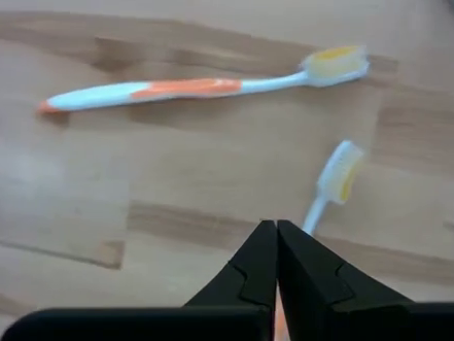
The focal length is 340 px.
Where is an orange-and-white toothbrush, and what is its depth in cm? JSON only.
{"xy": [337, 65], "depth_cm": 16.6}
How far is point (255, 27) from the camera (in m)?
0.182
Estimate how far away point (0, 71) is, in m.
0.196
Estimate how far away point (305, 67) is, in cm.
16.9
